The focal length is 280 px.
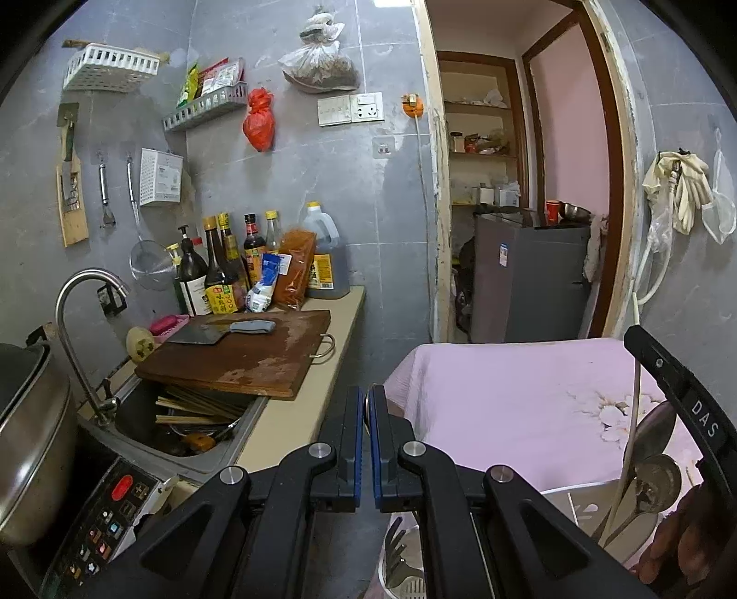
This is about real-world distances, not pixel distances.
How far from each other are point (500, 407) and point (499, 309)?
1046 mm

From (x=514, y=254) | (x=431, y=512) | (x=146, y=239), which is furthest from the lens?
(x=514, y=254)

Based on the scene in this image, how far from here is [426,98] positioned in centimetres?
56.1

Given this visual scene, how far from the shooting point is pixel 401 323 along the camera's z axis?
0.857 meters

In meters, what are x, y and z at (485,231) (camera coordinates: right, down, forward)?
(0.629, -0.466, 1.332)

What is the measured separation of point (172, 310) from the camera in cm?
68.2

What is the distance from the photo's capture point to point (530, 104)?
125.4 centimetres

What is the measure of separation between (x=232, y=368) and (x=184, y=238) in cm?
41.9

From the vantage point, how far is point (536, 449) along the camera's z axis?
0.279m

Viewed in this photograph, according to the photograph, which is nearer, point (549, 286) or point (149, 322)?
point (149, 322)

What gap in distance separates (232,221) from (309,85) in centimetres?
45.9

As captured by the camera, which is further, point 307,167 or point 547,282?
point 547,282

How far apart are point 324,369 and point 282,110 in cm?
69.3

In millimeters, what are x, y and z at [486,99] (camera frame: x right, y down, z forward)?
(864, -1563, 1407)

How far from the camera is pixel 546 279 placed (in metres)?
1.080

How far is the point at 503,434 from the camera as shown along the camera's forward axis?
309 millimetres

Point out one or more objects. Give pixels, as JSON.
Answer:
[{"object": "white holder", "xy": [594, 500]}]

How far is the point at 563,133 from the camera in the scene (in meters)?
1.048
